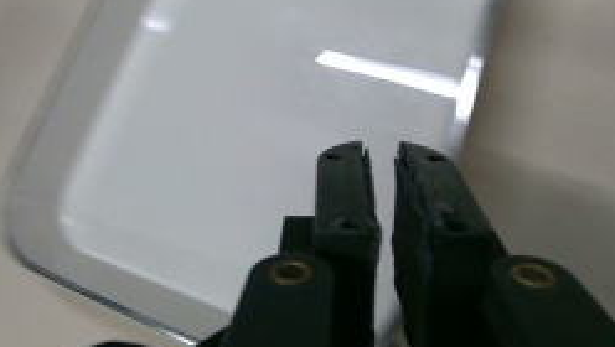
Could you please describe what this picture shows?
A black two-fingered gripper is held above a shallow, pale container with rounded corners and a shiny rim, resting on a beige surface.
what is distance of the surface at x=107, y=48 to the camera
approx. 207 mm
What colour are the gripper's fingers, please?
Black
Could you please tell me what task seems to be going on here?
The gripper seems to be positioned over an empty container, though the exact task isn't clear.
